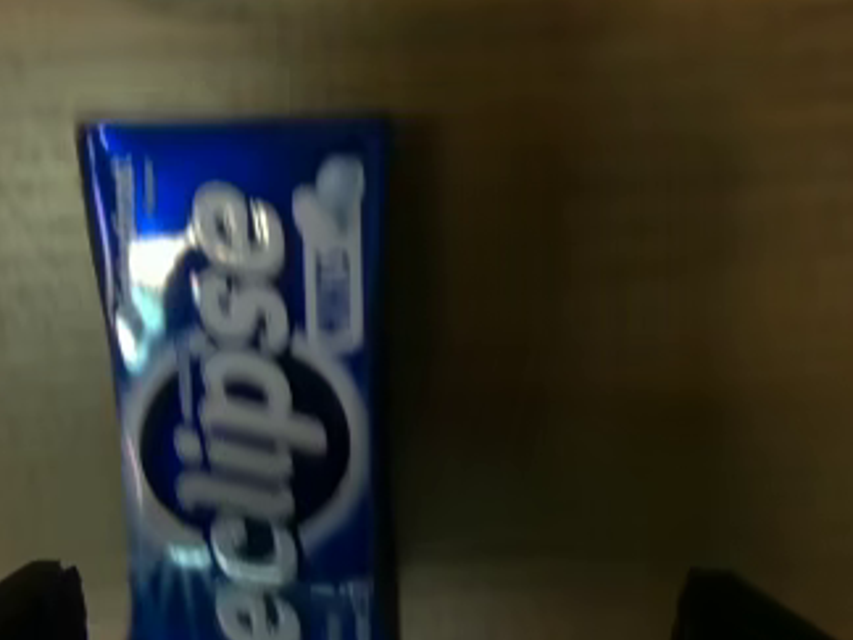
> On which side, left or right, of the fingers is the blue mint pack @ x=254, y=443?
Left, I think.
